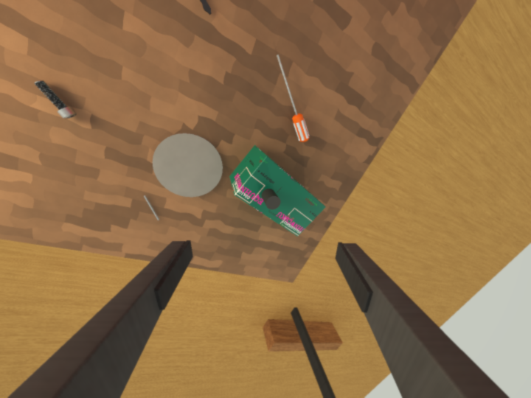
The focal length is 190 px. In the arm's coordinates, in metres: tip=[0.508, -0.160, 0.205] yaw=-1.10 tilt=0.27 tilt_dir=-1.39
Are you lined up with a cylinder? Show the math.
Cylinder: pixel (271, 199)
Going straight down, the gripper lands at: (226, 148)
Error right in the picture ≈ 0.047 m
Error up in the picture ≈ -0.047 m
Picture right, in the arm's axes = (cos(yaw), sin(yaw)) = (cos(-1.10), sin(-1.10)) = (0.454, -0.891)
Picture up, in the arm's axes = (-sin(yaw), cos(yaw)) = (0.891, 0.454)
Move = error right · picture right + error up · picture up = 0.047 · (0.454, -0.891) + (-0.047) · (0.891, 0.454) = (-0.021, -0.063) m
Target = tip + move = (0.508, -0.160) + (-0.021, -0.063) = (0.487, -0.223) m
Distance to move = √((-0.021)² + (-0.063)²) = 0.066 m
Lined up (within 0.02 m)? 0.066 ≥ 0.02, so no
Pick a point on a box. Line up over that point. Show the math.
Box: pixel (273, 177)
Going straight down, the gripper lands at: (226, 148)
Error right in the picture ≈ 0.057 m
Error up in the picture ≈ -0.028 m
Picture right, in the arm's axes = (cos(yaw), sin(yaw)) = (cos(-1.10), sin(-1.10)) = (0.454, -0.891)
Picture up, in the arm's axes = (-sin(yaw), cos(yaw)) = (0.891, 0.454)
Move = error right · picture right + error up · picture up = 0.057 · (0.454, -0.891) + (-0.028) · (0.891, 0.454) = (0.001, -0.063) m
Target = tip + move = (0.508, -0.160) + (0.001, -0.063) = (0.509, -0.223) m
Distance to move = √(0.001² + (-0.063)²) = 0.063 m
Lined up before moving (within 0.02 m)? 0.063 ≥ 0.02, so no
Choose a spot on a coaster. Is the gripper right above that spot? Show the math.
Coaster: pixel (187, 165)
Going straight down, the gripper lands at: (226, 148)
Error right in the picture ≈ -0.063 m
Error up in the picture ≈ -0.024 m
Picture right, in the arm's axes = (cos(yaw), sin(yaw)) = (cos(-1.10), sin(-1.10)) = (0.454, -0.891)
Picture up, in the arm's axes = (-sin(yaw), cos(yaw)) = (0.891, 0.454)
Move = error right · picture right + error up · picture up = -0.063 · (0.454, -0.891) + (-0.024) · (0.891, 0.454) = (-0.050, 0.045) m
Target = tip + move = (0.508, -0.160) + (-0.050, 0.045) = (0.458, -0.115) m
Distance to move = √((-0.050)² + 0.045²) = 0.067 m
Lined up (within 0.02 m)? 0.067 ≥ 0.02, so no
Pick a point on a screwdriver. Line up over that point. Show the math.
Screwdriver: pixel (296, 117)
Going straight down, the gripper lands at: (226, 148)
Error right in the picture ≈ 0.112 m
Error up in the picture ≈ 0.046 m
Picture right, in the arm's axes = (cos(yaw), sin(yaw)) = (cos(-1.10), sin(-1.10)) = (0.454, -0.891)
Picture up, in the arm's axes = (-sin(yaw), cos(yaw)) = (0.891, 0.454)
Move = error right · picture right + error up · picture up = 0.112 · (0.454, -0.891) + 0.046 · (0.891, 0.454) = (0.092, -0.079) m
Target = tip + move = (0.508, -0.160) + (0.092, -0.079) = (0.600, -0.239) m
Distance to move = √(0.092² + (-0.079)²) = 0.121 m
Lined up before moving (within 0.02 m)? 0.121 ≥ 0.02, so no
